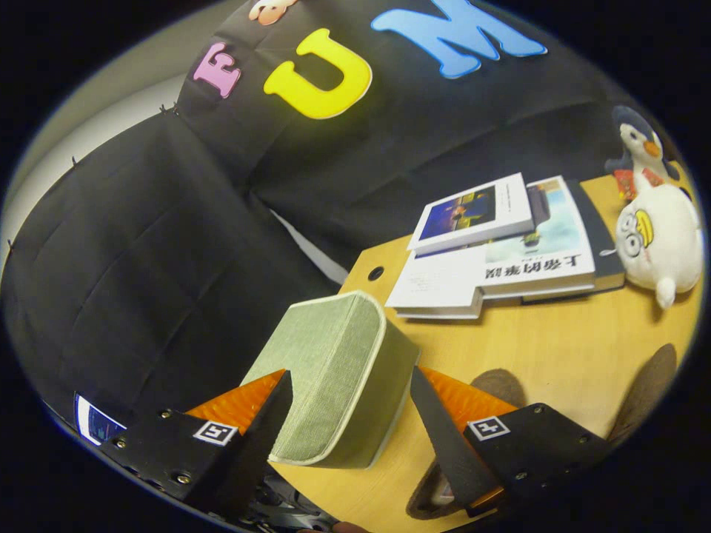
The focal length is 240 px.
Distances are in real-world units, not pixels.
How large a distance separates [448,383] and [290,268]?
101.1 centimetres

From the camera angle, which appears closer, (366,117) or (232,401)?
(232,401)

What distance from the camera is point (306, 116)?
60.1 centimetres

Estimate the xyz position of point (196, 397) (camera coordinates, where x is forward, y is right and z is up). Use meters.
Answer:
(0.648, -0.609, -0.564)

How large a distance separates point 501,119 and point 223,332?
116.2 cm

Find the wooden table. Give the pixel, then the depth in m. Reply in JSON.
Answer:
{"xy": [538, 348], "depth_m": 0.228}

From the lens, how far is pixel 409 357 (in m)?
0.34

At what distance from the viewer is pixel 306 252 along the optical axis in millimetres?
1124

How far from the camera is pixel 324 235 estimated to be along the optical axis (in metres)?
0.98

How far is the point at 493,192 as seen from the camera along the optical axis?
38.3cm

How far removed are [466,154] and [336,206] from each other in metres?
0.49

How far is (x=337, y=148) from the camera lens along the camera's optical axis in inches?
25.92

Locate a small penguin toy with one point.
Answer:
[641, 144]

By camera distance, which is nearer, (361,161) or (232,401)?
(232,401)

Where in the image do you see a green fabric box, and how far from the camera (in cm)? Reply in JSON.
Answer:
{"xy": [334, 377], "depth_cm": 24.6}

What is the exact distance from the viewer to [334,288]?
1.18 m

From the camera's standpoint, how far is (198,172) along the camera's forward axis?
85.4 centimetres

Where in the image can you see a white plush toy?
[660, 237]

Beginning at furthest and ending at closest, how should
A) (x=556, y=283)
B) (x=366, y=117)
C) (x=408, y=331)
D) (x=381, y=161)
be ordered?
1. (x=381, y=161)
2. (x=366, y=117)
3. (x=408, y=331)
4. (x=556, y=283)

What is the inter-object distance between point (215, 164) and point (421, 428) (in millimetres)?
1253

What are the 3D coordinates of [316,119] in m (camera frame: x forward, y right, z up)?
(0.601, -0.115, 0.511)
